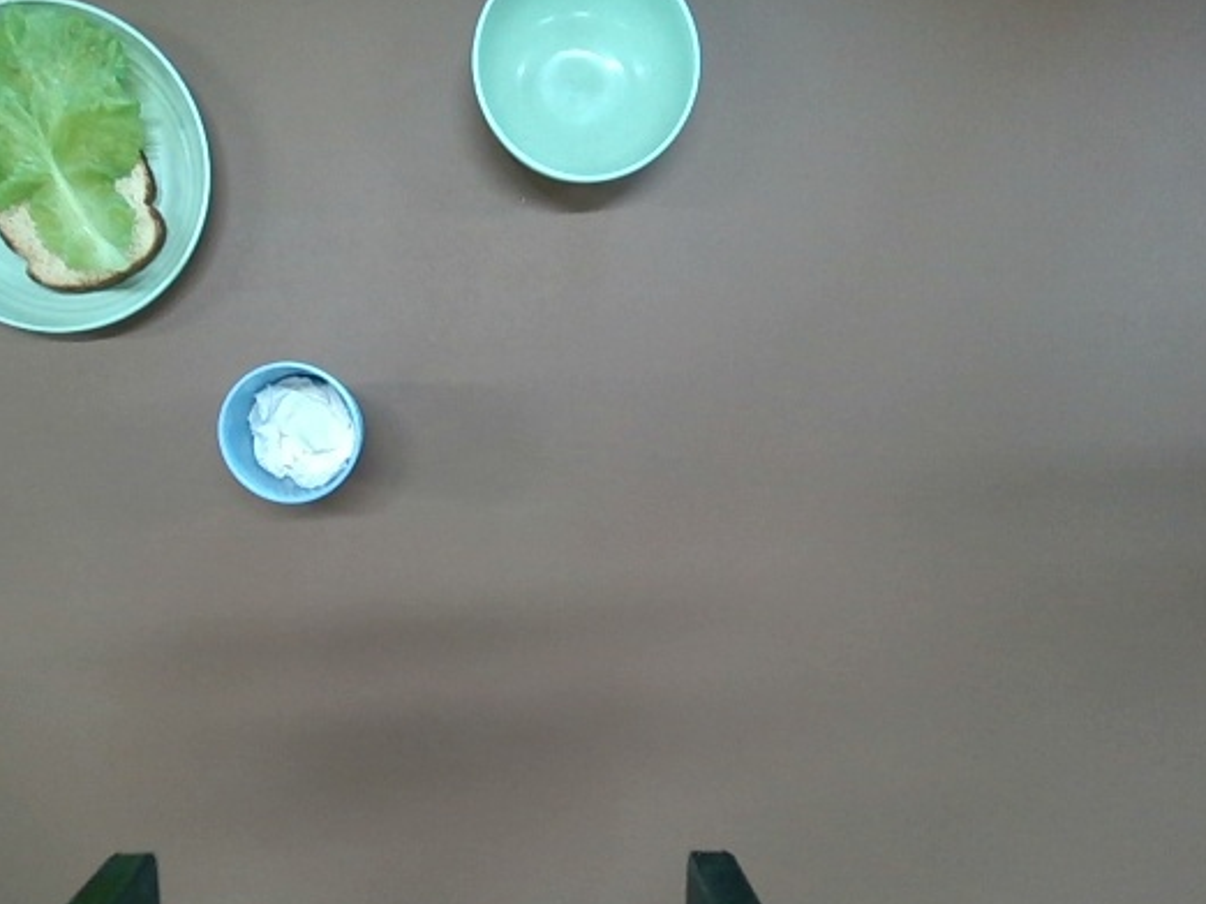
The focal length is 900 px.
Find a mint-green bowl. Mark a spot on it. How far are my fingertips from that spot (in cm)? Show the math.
Where the fingertips would meet: pixel (427, 871), depth ~ 16.4 cm
Mint-green bowl: pixel (585, 54), depth ~ 56.0 cm
Ahead = object depth - fingertip depth = 56.0 - 16.4 = 39.6 cm
Right of the fingertips ~ 7.5 cm
Down from the fingertips ~ -36.3 cm
Total distance = sqrt(ahead**2 + right**2 + down**2) = sqrt(39.6**2 + 7.5**2 + (-36.3)**2) = 54.2 cm
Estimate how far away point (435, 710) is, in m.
0.631
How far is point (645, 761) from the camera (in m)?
0.641
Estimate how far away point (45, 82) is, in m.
0.532
